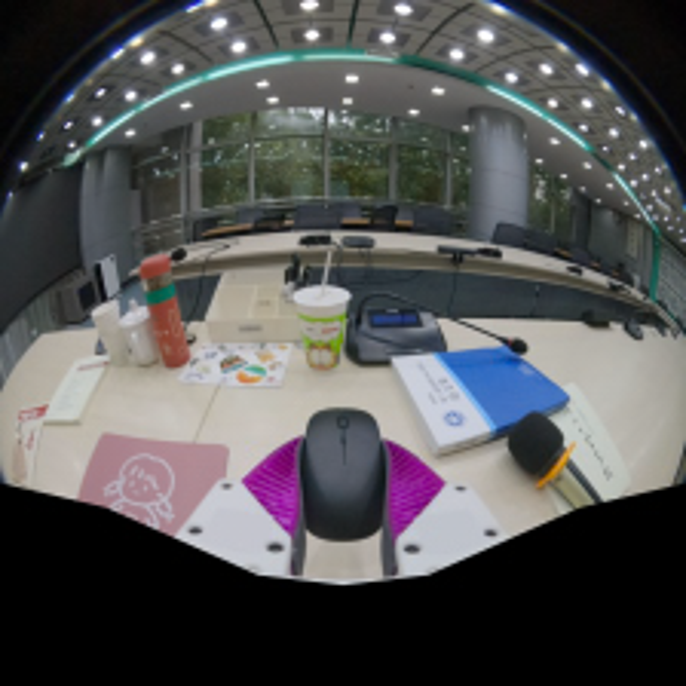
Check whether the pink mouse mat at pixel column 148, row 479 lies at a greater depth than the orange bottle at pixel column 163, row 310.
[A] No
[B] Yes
A
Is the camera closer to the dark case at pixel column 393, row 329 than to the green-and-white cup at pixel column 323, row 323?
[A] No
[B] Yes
A
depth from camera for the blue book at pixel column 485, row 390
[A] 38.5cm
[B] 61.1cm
A
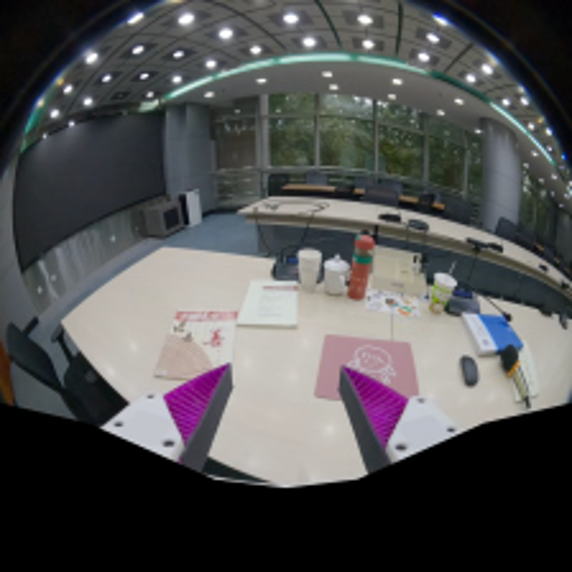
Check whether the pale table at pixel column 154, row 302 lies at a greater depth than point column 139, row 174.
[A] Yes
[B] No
B
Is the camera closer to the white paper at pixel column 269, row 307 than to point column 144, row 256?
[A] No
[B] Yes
B
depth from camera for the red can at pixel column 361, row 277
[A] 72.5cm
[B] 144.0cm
A
